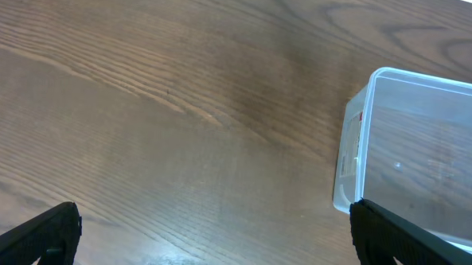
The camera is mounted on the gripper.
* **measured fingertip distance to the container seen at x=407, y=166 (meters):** 0.384
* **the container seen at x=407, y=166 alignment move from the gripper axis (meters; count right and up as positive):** [0.264, -0.150]
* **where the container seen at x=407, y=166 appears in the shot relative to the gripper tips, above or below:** above
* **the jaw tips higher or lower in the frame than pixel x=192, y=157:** lower
